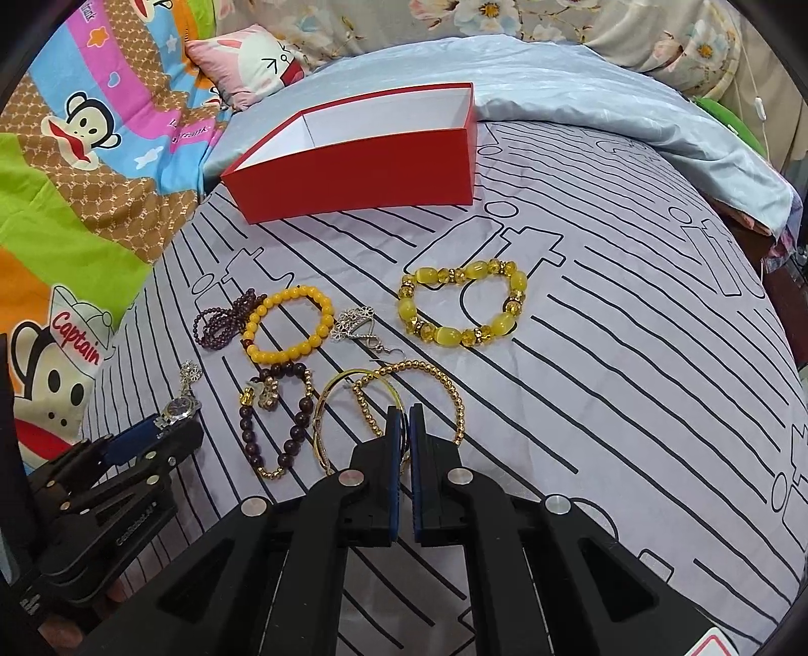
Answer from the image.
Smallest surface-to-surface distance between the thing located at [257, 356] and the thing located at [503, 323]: 41 millimeters
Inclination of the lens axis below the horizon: 54 degrees
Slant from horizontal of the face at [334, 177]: 90 degrees
